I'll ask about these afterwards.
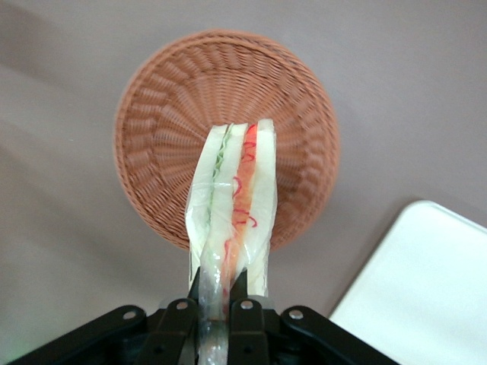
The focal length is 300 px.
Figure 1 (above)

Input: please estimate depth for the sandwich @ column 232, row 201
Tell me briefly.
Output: Close to 16.4 cm.
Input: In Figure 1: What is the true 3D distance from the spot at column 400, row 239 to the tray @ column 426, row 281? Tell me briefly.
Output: Around 8.1 cm.
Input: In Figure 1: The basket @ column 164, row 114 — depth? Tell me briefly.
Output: Its depth is about 41.5 cm.
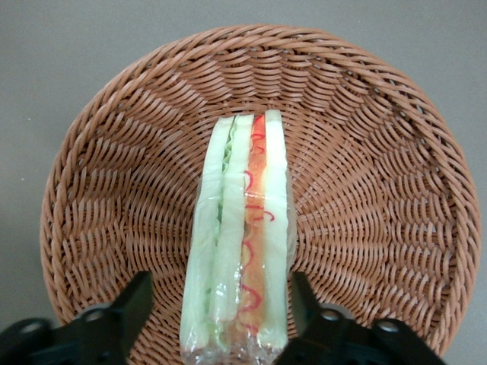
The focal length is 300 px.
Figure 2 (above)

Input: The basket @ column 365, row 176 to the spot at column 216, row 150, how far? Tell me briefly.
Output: It comes to 12.1 cm.
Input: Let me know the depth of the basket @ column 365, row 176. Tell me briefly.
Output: Estimated at 23.0 cm.
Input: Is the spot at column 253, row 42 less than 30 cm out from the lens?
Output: Yes.
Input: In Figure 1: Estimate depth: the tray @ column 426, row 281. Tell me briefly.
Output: Around 44.3 cm.
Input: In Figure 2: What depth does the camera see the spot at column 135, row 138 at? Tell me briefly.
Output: Maybe 21.4 cm.
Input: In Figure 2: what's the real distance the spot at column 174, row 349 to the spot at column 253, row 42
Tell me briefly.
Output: Approximately 24.0 cm.
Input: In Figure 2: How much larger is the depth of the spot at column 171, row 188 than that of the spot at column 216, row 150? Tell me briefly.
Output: 4.8 cm, approximately.
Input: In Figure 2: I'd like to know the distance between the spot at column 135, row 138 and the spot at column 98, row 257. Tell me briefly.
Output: About 9.7 cm, straight-line.
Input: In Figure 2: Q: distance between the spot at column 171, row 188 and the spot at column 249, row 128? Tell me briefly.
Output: Best guess: 8.3 cm.
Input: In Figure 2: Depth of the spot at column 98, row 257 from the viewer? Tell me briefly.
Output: The camera is 22.7 cm from the spot at column 98, row 257.
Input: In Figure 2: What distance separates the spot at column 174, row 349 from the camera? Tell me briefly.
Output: 24.2 cm from the camera.
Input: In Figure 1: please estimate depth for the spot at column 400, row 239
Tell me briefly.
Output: Approximately 43.1 cm.
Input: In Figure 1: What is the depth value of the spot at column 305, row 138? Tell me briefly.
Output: The spot at column 305, row 138 sits about 39.7 cm away.
